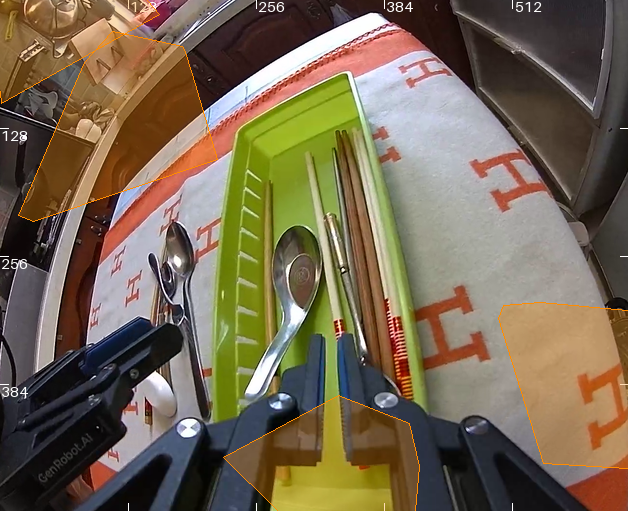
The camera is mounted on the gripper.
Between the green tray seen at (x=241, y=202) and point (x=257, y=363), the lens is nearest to point (x=257, y=363).
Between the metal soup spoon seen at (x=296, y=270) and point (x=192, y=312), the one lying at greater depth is point (x=192, y=312).
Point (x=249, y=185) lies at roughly 23.9 centimeters from the camera.
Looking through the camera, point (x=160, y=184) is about 43.2 centimeters away.
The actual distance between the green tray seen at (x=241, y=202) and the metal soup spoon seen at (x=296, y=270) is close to 7.3 centimeters.
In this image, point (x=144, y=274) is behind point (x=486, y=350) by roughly 22.1 centimeters.
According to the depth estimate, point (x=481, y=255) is 14.8 centimeters from the camera.
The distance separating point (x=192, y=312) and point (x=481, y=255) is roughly 24.3 centimeters.
